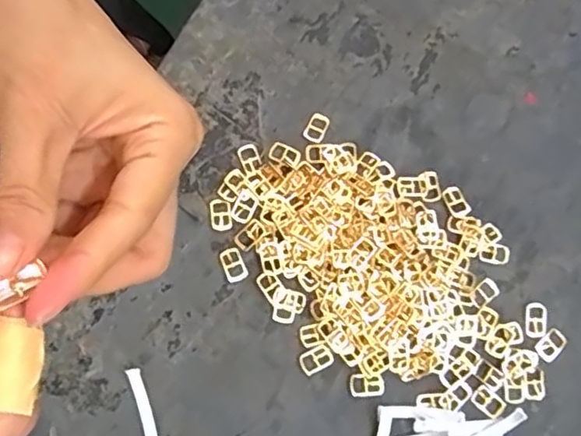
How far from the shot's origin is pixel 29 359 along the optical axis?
0.18m

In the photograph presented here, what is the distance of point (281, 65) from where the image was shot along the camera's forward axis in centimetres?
37.8

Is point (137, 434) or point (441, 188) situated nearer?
point (137, 434)

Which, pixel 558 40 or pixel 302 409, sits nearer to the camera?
pixel 302 409

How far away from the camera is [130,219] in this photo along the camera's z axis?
0.627 ft

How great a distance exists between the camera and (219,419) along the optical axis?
12.78 inches

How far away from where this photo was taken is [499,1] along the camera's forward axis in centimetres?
39.6

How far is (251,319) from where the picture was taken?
33.8 centimetres

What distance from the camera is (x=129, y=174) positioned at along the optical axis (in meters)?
0.20

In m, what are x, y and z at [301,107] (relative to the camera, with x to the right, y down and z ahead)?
(0.007, -0.067, 0.371)

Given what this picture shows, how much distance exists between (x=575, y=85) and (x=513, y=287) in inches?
5.40

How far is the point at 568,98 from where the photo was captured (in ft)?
1.25

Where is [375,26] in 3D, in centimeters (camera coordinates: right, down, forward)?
(5.4, -12.2, 38.8)

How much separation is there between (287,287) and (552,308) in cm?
15.0

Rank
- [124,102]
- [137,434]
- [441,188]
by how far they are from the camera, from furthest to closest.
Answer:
[441,188] → [137,434] → [124,102]

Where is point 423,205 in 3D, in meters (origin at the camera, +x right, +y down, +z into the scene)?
(0.077, -0.007, 0.356)

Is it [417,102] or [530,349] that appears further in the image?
[417,102]

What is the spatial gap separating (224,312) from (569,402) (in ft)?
0.64

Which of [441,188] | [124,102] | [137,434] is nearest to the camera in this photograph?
[124,102]

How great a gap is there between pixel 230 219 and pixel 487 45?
0.20 m

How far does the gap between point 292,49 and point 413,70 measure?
7.7cm

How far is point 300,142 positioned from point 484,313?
0.14m

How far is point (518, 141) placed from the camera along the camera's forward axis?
1.225 ft
